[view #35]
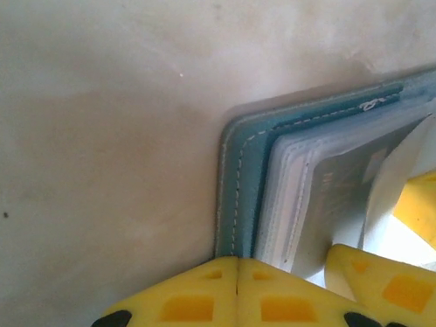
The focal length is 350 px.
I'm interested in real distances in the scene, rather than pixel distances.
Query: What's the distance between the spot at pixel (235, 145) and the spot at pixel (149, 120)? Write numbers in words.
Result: Nineteen millimetres.
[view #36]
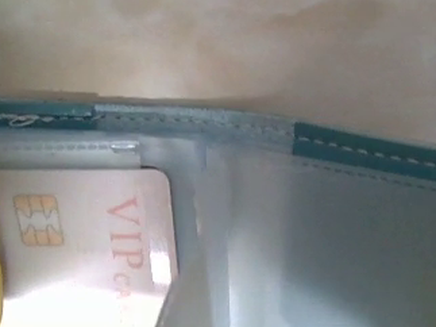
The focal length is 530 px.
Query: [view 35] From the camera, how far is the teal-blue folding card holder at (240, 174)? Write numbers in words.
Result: Seventy-six millimetres.
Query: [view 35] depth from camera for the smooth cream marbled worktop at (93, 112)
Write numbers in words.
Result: Fifty-five millimetres.
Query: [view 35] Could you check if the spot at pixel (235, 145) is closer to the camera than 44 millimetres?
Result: No.
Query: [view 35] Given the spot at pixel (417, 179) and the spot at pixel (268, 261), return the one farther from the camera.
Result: The spot at pixel (417, 179).
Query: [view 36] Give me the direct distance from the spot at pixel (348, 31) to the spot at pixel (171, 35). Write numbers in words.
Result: Thirty-four millimetres.
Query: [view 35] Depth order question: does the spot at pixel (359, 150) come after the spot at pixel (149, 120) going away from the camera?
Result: Yes.
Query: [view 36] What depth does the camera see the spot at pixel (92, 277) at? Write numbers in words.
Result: One hundred thirteen millimetres.
